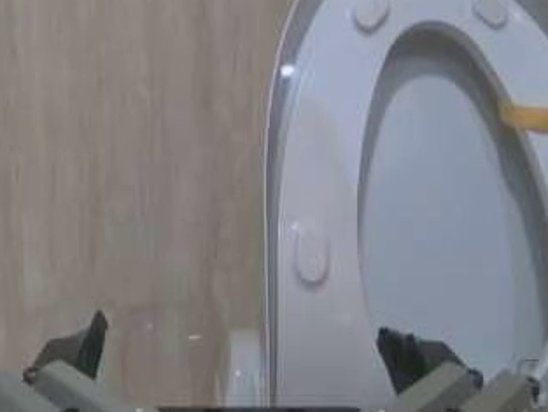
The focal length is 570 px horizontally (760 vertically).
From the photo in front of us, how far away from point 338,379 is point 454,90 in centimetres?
26.1

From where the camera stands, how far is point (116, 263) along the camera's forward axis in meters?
0.841

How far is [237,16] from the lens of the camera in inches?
33.10

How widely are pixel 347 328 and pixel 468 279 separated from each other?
6.52 inches

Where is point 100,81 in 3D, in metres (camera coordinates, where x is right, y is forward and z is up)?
(-0.259, 0.816, 0.138)

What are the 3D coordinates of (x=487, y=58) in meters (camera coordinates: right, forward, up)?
(0.215, 0.591, 0.113)

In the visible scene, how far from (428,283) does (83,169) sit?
50.1 cm

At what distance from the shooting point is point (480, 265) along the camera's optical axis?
0.622 meters

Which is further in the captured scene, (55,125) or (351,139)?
(55,125)

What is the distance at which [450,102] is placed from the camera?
61.3 centimetres

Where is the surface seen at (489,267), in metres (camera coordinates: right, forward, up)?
(0.225, 0.624, -0.048)

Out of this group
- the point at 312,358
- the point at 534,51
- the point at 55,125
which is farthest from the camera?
the point at 55,125

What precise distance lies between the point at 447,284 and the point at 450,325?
32mm

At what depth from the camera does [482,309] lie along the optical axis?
625 millimetres

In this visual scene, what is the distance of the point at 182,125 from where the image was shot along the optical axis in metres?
0.841

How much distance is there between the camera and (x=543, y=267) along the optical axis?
0.620 meters

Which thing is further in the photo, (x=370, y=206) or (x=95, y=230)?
(x=95, y=230)

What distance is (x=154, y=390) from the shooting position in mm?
866

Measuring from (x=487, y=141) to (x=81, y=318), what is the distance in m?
0.588

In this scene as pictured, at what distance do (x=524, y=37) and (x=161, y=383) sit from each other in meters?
0.605

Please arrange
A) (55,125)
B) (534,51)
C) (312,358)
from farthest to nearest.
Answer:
1. (55,125)
2. (534,51)
3. (312,358)

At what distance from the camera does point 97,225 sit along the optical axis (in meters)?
0.831
